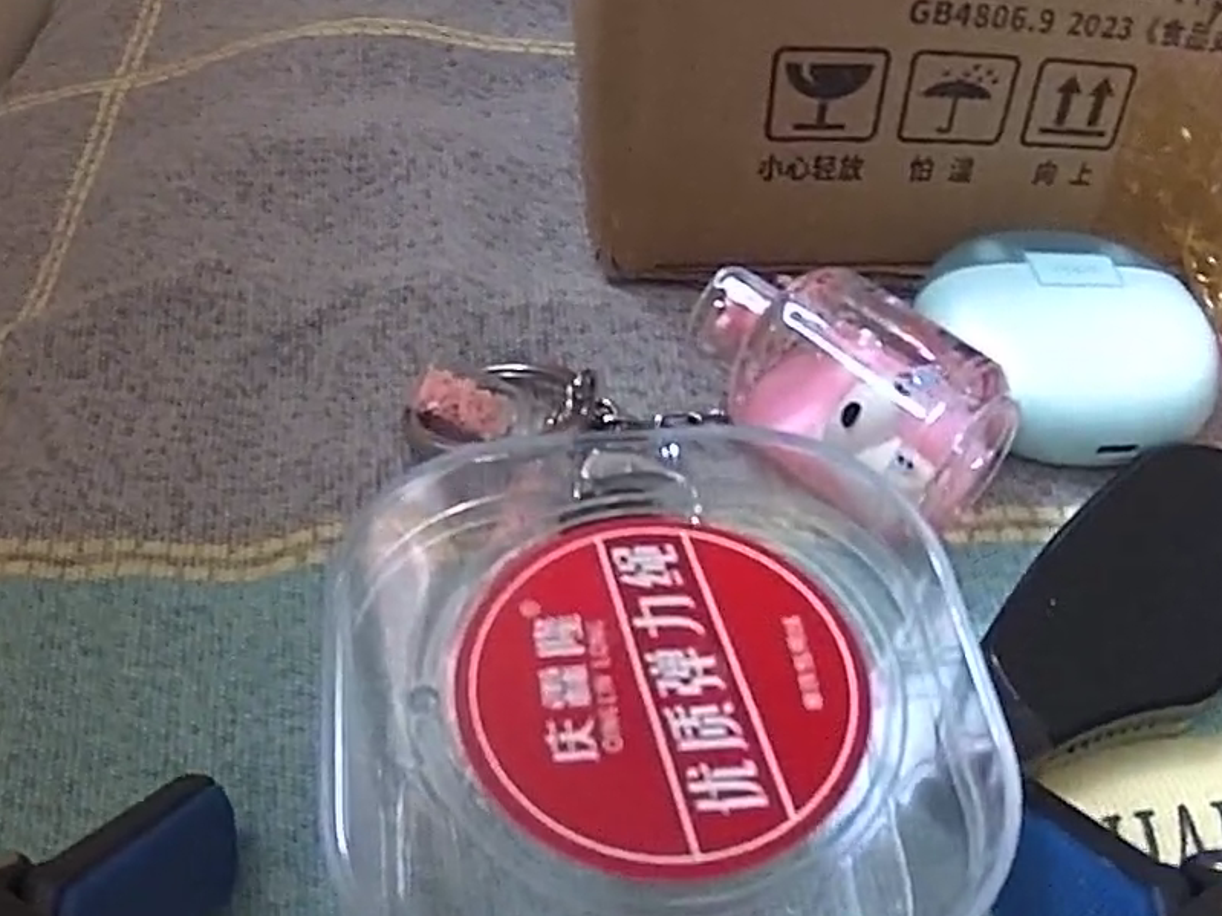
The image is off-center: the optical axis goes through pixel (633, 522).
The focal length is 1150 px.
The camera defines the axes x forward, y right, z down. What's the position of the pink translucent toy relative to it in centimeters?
(16.6, 3.5, -2.3)
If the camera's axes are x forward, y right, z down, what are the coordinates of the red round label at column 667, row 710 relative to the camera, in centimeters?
(11.8, 0.6, 2.0)
